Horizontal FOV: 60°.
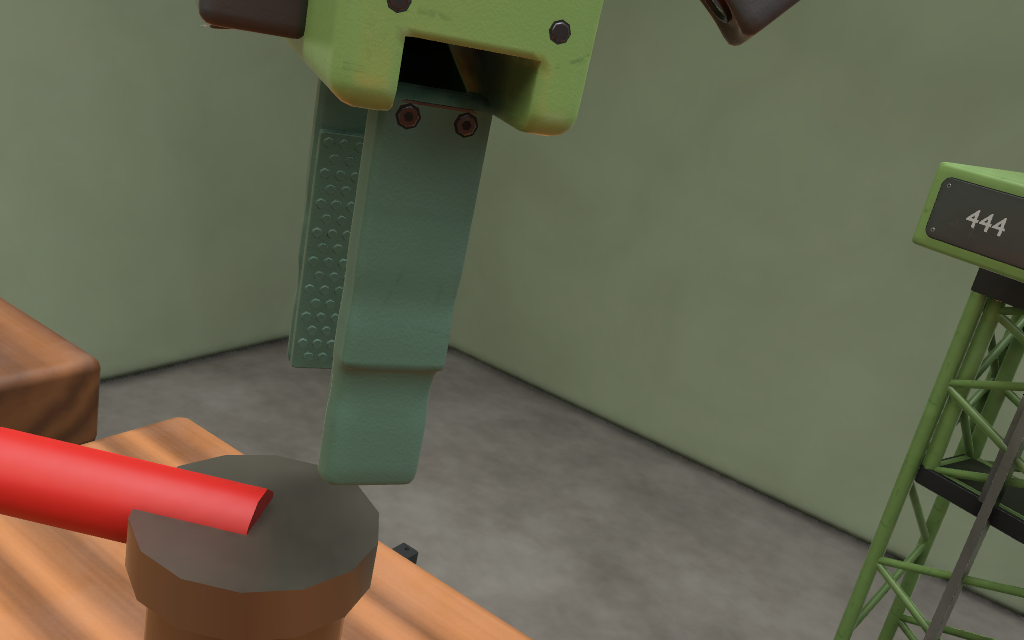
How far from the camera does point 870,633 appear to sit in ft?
5.972

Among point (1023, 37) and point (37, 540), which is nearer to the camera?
point (37, 540)

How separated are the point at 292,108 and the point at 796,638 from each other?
1.747 meters

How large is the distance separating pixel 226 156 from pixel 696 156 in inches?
46.61

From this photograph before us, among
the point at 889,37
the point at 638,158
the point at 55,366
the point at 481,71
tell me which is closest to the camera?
the point at 481,71

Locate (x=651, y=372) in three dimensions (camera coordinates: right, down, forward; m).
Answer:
(0.382, 0.144, 2.418)

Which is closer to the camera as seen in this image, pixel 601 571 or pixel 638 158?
pixel 601 571

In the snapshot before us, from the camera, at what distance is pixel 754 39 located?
211.6 cm

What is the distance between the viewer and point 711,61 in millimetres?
2183

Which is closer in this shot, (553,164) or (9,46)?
(9,46)

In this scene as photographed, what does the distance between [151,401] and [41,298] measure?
34.4 centimetres

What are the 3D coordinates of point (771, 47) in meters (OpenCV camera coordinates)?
(0.616, -0.647, 2.097)

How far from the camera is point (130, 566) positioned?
9.19 inches

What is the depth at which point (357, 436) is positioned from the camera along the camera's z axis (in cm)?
20.0

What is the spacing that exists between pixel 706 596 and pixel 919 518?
0.759m

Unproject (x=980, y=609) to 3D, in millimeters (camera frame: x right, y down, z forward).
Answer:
(1059, 654, 1995)

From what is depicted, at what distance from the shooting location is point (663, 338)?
2.381m

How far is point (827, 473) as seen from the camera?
2.188 meters

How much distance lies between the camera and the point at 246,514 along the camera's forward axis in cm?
24.0

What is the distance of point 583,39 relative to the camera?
16.2 cm

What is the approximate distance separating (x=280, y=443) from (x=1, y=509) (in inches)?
73.53

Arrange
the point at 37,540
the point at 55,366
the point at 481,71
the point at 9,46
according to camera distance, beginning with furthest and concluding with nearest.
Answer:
the point at 9,46, the point at 55,366, the point at 37,540, the point at 481,71

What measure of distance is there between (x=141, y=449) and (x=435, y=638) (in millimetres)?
250
